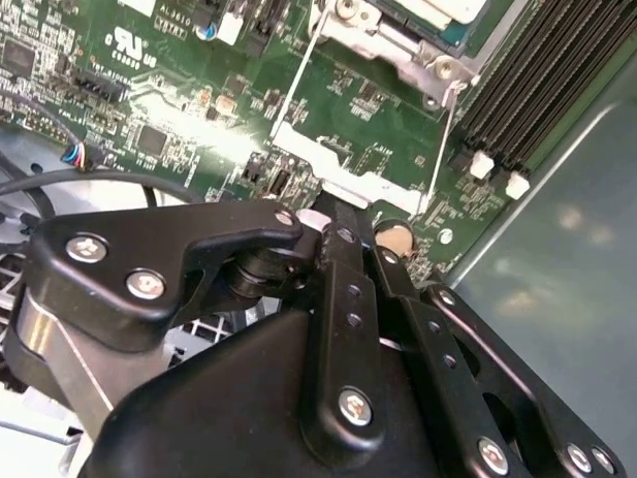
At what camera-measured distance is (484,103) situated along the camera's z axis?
0.173m

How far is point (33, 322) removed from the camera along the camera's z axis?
0.068m

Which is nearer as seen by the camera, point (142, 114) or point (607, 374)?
point (142, 114)

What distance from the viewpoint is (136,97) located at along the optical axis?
171mm

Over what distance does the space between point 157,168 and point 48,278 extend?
134 millimetres

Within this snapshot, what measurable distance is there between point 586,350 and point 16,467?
0.255 metres

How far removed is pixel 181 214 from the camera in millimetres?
93

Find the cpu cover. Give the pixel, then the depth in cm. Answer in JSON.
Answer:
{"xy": [343, 180], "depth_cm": 13.9}

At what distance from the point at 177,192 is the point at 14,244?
92mm

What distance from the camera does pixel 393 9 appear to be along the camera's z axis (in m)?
0.152

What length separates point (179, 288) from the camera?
7.3 cm

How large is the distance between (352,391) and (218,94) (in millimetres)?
145

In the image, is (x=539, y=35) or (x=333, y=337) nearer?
(x=333, y=337)

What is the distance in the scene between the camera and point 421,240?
21.1 centimetres

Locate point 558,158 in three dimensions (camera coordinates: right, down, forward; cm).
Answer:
(10.8, -3.6, 18.5)

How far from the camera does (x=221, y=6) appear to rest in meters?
0.145

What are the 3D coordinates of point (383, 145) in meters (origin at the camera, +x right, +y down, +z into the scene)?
(0.029, -0.042, 0.185)
